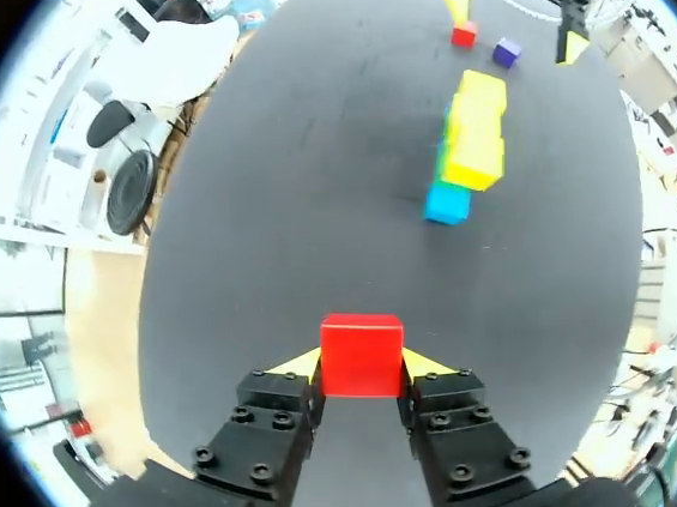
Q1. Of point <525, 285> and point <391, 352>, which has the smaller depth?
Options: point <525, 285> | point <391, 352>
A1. point <391, 352>

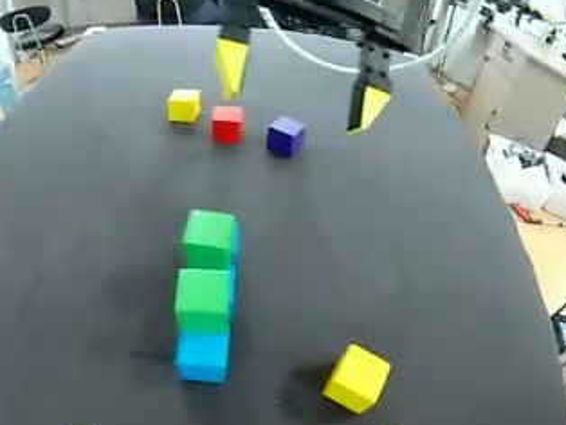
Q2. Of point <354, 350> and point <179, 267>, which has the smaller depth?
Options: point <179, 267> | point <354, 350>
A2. point <354, 350>

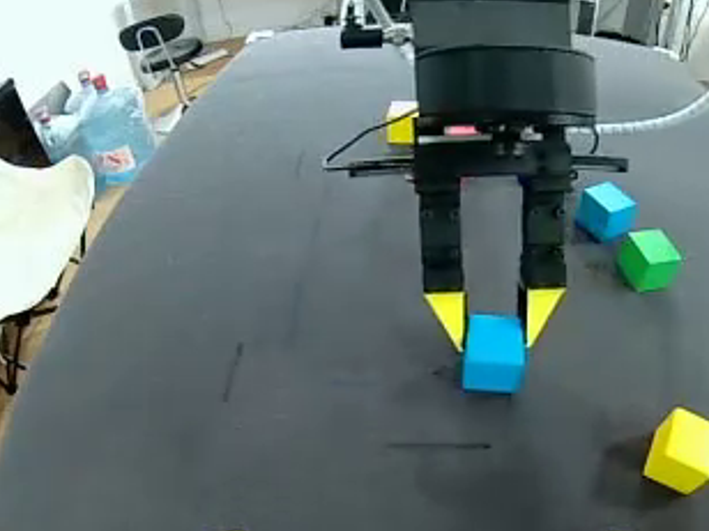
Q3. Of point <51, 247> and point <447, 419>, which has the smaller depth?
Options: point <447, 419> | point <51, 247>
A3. point <447, 419>

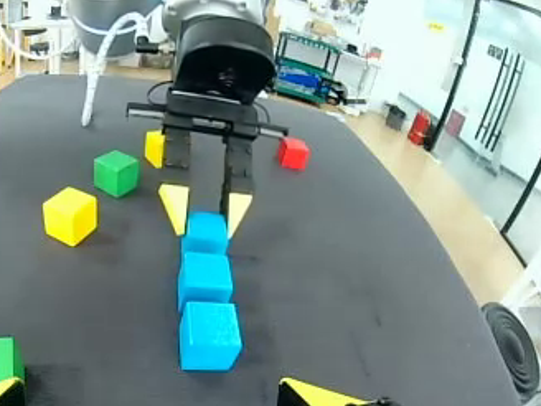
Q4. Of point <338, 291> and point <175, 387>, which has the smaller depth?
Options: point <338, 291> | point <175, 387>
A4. point <175, 387>

